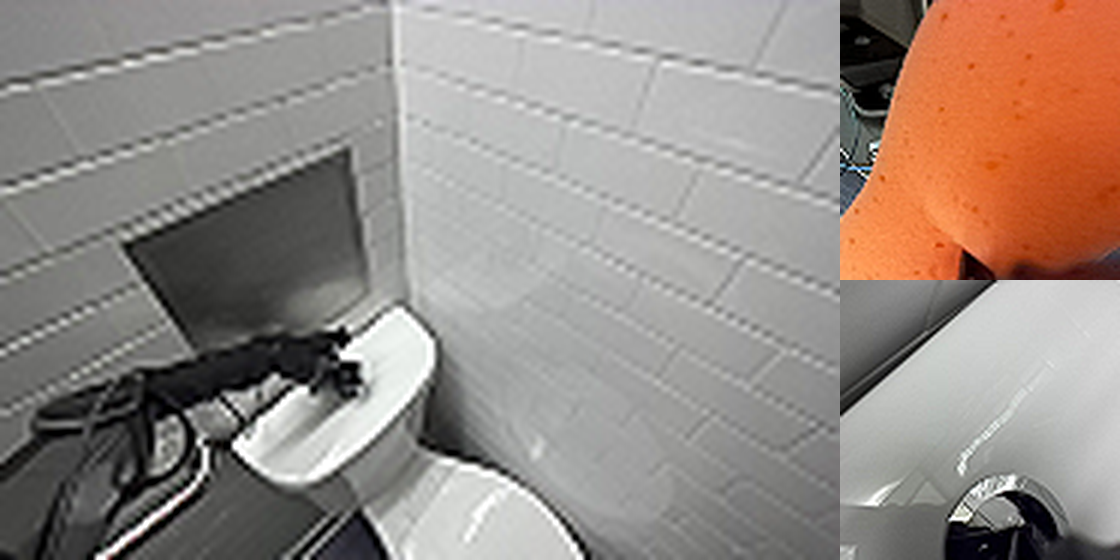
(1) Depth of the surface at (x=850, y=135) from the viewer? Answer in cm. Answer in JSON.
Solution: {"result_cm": 47.5}
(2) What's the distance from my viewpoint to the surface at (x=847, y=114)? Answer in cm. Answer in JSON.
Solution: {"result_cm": 46.2}
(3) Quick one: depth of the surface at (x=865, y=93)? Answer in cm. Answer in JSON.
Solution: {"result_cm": 42.7}
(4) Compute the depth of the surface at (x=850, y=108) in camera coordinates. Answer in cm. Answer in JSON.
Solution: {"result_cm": 45.6}
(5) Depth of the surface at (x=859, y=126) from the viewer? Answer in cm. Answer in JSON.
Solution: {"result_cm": 46.2}
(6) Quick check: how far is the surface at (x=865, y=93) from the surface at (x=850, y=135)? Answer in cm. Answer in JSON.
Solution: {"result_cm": 10.1}
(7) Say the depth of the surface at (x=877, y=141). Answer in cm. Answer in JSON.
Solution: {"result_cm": 46.4}
